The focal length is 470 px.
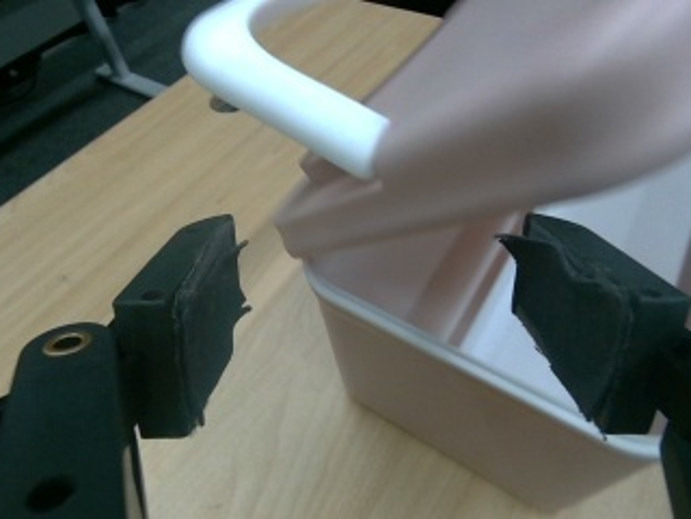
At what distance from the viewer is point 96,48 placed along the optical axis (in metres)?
1.945

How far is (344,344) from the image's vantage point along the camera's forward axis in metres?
0.219

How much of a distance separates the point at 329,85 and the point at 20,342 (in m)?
0.371

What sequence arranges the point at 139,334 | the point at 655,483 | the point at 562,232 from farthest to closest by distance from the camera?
the point at 655,483, the point at 562,232, the point at 139,334

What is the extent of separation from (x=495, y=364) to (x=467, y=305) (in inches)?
1.16

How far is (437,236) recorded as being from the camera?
22.7 centimetres

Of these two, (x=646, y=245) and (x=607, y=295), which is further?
(x=646, y=245)

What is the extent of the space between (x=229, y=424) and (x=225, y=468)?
1.00 inches

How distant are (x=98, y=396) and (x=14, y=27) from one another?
1.827m

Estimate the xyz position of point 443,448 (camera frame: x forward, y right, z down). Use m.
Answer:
(0.258, 0.054, 0.105)

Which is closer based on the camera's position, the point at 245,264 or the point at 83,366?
the point at 83,366

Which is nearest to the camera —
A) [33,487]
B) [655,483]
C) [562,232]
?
[33,487]

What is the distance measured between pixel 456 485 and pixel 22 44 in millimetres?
1799

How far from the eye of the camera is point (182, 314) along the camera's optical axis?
7.6 centimetres

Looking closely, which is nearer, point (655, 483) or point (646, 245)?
point (646, 245)

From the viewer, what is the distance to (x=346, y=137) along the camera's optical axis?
0.402 ft

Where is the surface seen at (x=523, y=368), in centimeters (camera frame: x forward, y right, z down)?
(18.1, 6.9, 4.2)

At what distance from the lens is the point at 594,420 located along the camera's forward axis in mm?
80

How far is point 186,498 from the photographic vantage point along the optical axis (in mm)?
265

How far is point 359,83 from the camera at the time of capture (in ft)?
1.646

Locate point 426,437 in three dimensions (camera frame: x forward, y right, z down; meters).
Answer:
(0.259, 0.045, 0.099)

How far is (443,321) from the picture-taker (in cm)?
19.7

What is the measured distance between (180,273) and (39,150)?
1.817 meters
